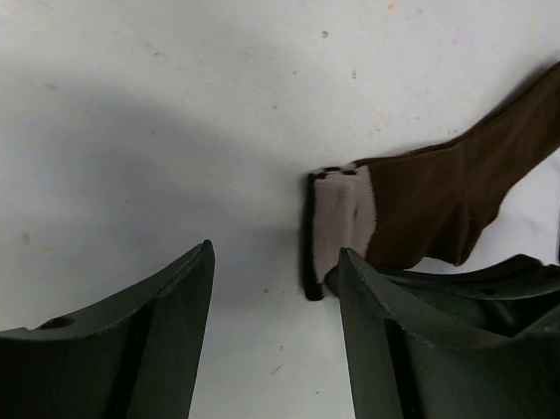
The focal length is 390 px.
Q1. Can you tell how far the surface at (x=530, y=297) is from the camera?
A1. roughly 18 cm

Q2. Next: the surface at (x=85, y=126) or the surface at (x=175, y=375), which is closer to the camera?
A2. the surface at (x=175, y=375)

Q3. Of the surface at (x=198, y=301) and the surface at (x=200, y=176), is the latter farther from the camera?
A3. yes

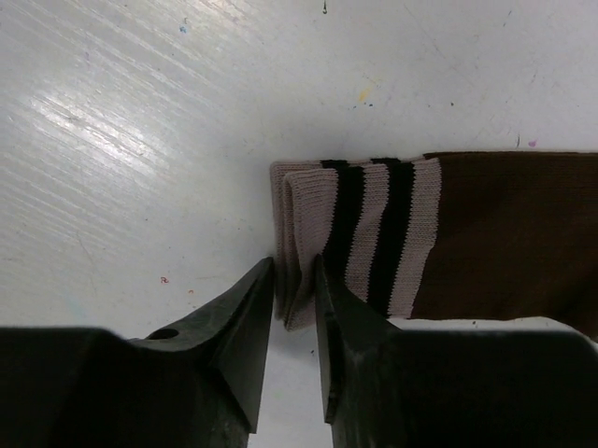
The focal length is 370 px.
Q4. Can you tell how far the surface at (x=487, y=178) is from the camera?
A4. roughly 14 cm

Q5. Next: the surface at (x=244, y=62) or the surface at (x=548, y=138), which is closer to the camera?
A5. the surface at (x=244, y=62)

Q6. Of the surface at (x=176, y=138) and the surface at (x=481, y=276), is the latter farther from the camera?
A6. yes

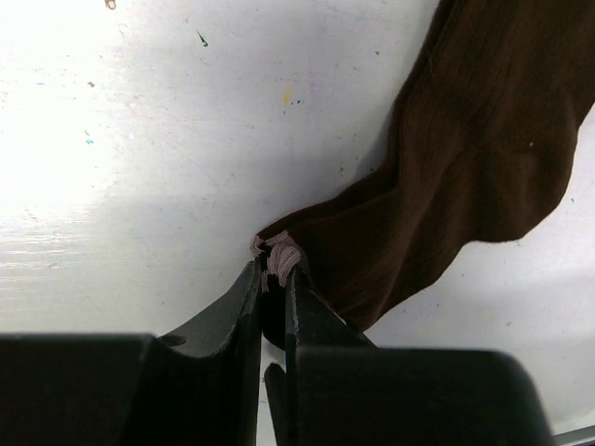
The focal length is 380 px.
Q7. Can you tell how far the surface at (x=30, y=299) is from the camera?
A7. roughly 13 cm

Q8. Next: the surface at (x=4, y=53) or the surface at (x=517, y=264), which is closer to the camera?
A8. the surface at (x=4, y=53)

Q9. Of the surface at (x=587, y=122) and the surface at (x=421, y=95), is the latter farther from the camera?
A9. no

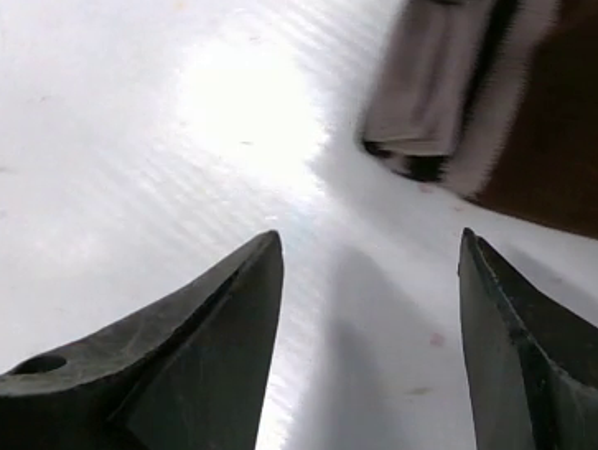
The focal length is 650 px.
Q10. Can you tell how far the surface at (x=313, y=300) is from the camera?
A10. roughly 18 cm

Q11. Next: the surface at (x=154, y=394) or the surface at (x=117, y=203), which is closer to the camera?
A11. the surface at (x=154, y=394)

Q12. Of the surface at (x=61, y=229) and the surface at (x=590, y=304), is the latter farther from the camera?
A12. no

